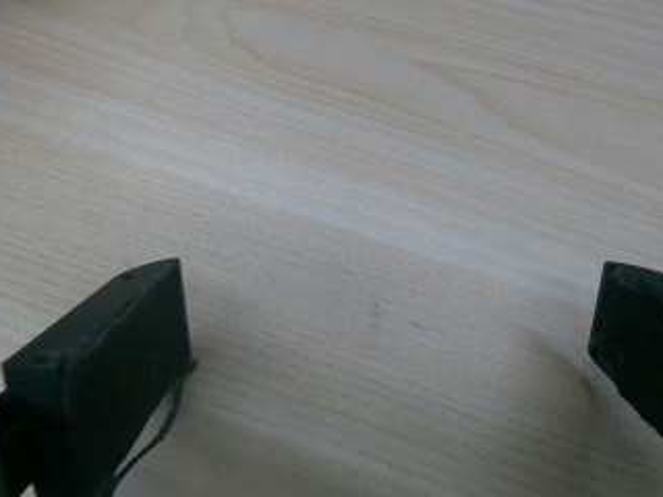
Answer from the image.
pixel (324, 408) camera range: 9.5 cm
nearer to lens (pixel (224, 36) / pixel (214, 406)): pixel (214, 406)
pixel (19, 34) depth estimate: 15.1 cm
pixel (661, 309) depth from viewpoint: 6.7 cm
